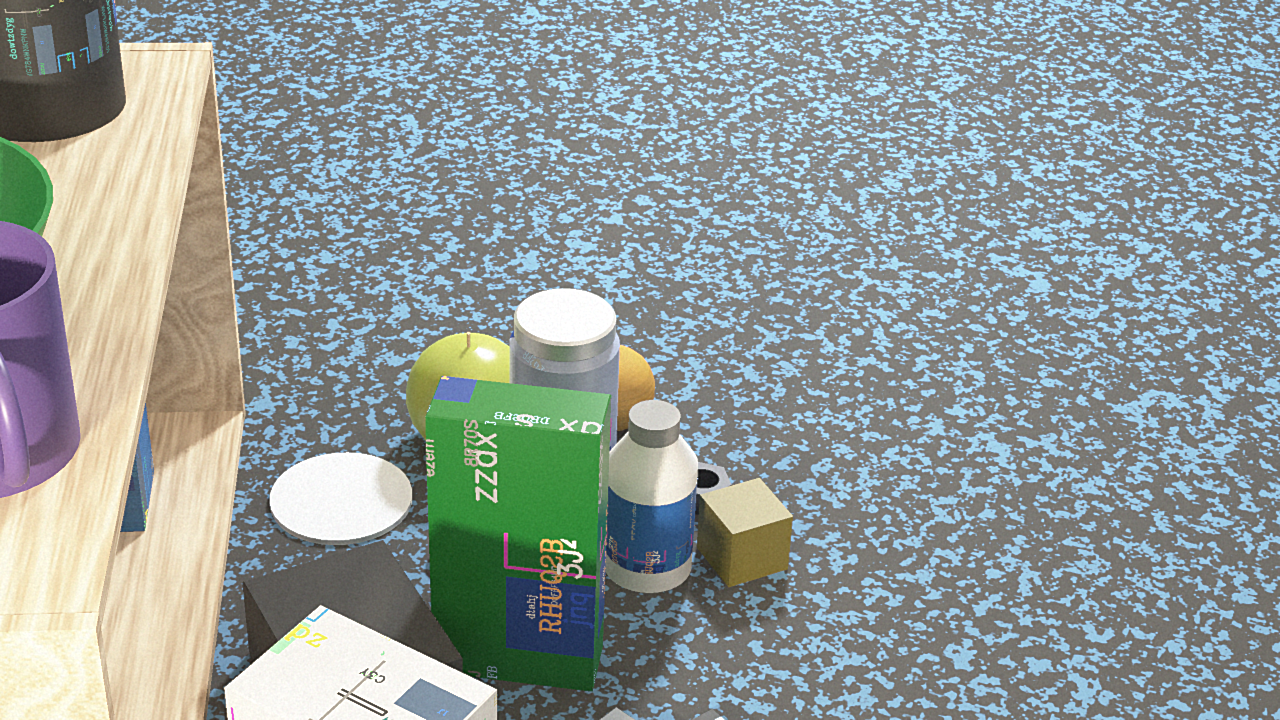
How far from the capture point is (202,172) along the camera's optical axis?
1.253m

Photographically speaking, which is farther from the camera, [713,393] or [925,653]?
[713,393]

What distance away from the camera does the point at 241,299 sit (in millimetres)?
1485

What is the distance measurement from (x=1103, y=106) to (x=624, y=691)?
85.4 centimetres

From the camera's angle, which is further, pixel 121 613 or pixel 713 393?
pixel 713 393

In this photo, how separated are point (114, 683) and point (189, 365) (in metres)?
0.261

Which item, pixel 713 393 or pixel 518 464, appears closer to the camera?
pixel 518 464

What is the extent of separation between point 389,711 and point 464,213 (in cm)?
75.5

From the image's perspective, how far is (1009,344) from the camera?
147.2 cm

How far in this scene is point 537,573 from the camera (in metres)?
1.117

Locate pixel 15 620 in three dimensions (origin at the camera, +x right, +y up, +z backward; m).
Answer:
(-0.242, -0.101, -0.794)

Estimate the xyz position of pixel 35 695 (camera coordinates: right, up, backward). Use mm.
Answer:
(-238, -132, -808)

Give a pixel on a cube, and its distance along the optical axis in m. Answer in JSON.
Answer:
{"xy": [744, 532], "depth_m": 1.221}

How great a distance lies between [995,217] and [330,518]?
62.4cm

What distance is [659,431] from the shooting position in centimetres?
118.1

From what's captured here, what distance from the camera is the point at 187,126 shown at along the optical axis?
3.707 feet

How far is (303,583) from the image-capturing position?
1.148 meters

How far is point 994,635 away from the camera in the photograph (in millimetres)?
1213

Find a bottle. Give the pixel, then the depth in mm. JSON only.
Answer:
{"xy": [651, 501], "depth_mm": 1194}
